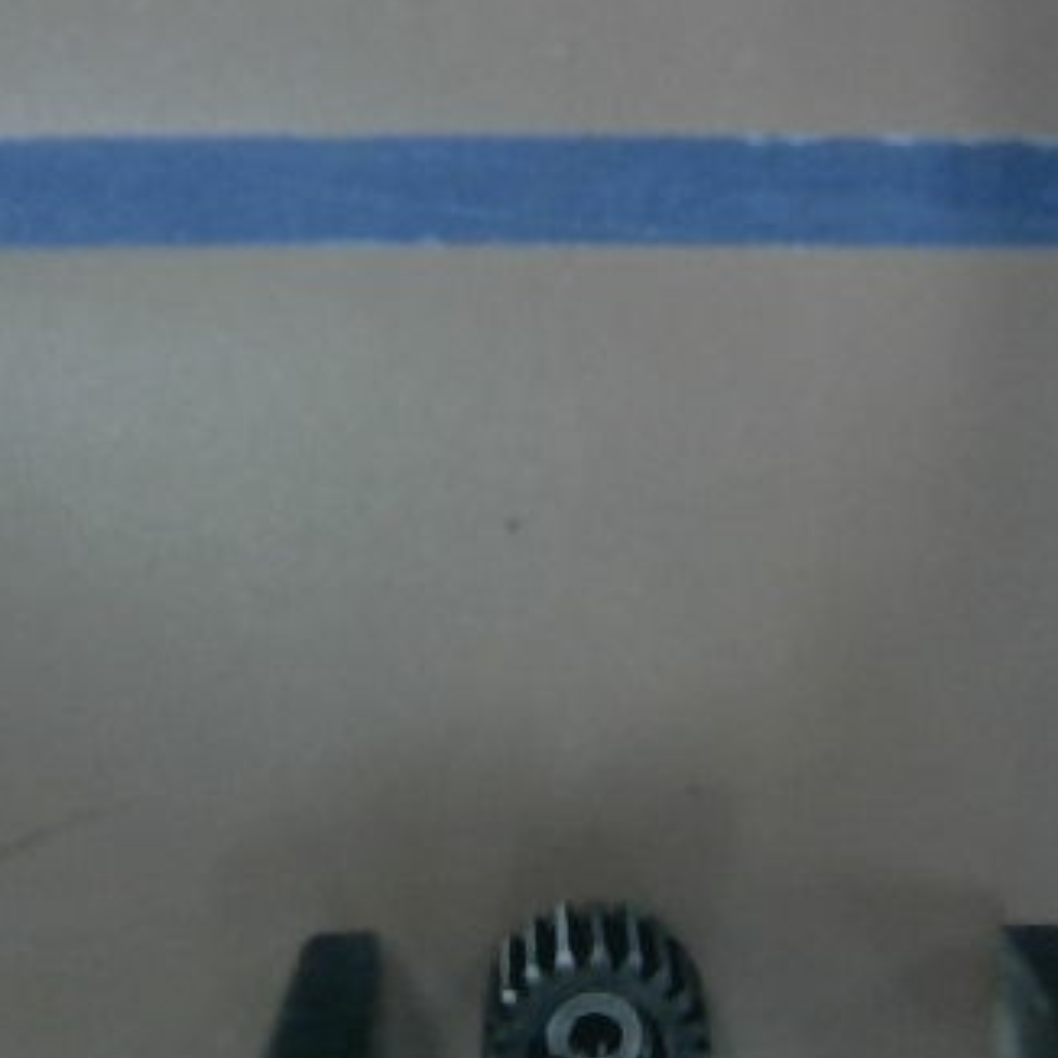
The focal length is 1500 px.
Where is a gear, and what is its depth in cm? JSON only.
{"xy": [595, 1017], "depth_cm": 14.6}
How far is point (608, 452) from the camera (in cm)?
14.3
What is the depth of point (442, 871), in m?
0.15
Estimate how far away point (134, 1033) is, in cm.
15.1
